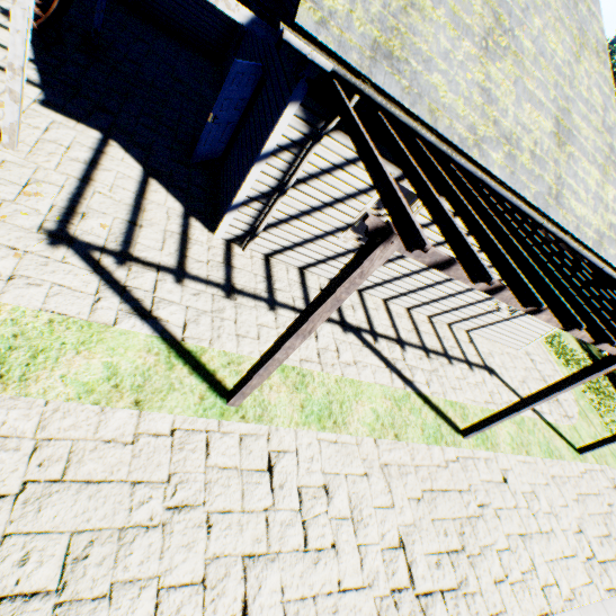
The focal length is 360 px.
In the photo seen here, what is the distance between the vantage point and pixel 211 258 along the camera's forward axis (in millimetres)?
6025

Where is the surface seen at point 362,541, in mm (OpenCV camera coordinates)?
(648, 2807, 4501)

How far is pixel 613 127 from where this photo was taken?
8.41m

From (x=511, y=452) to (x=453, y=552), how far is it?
11.0 ft

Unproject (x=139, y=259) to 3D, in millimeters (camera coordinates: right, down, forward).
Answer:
(-2444, -709, 5133)

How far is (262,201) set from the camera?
19.8 ft

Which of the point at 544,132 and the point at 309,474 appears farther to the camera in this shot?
the point at 544,132

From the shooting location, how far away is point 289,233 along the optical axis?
6.64 meters

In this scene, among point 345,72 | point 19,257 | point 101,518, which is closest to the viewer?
point 101,518

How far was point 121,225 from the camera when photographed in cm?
532

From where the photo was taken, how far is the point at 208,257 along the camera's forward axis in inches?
237

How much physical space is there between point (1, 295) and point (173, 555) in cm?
317

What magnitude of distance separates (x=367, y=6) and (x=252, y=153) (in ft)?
8.28

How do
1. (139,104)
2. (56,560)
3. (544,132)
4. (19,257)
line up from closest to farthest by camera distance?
1. (56,560)
2. (19,257)
3. (544,132)
4. (139,104)

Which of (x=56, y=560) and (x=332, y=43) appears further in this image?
(x=332, y=43)

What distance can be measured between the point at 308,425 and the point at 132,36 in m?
11.5

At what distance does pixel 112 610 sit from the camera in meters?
2.90

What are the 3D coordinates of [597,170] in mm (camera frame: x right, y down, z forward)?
(6422, -3071, 7998)

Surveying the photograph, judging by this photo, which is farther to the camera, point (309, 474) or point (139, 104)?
point (139, 104)

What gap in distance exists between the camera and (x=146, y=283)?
4.96 metres

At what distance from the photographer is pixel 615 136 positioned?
334 inches

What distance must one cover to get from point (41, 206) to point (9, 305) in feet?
5.55

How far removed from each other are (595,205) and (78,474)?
1032cm
